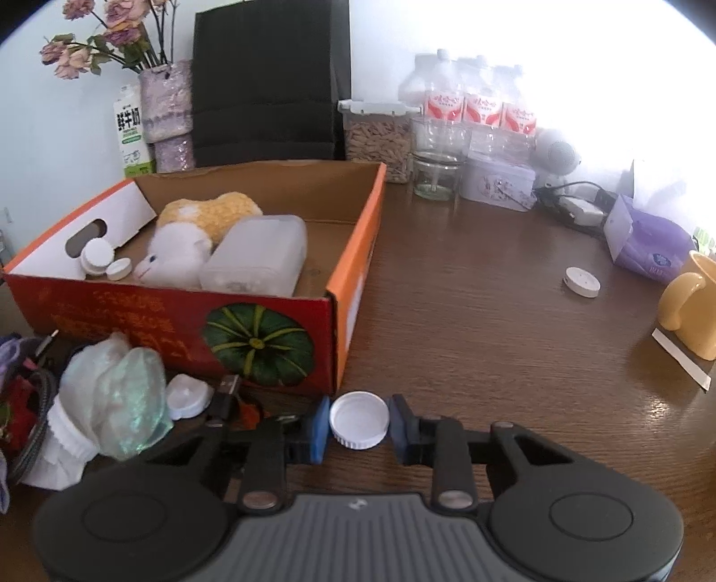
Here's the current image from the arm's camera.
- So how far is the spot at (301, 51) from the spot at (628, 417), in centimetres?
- 55.3cm
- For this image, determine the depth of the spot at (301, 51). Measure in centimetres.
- 35.2cm
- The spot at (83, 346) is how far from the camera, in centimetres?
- 18.0cm
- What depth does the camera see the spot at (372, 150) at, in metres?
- 0.442m
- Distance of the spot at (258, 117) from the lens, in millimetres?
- 429mm
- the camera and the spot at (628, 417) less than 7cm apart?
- Nope
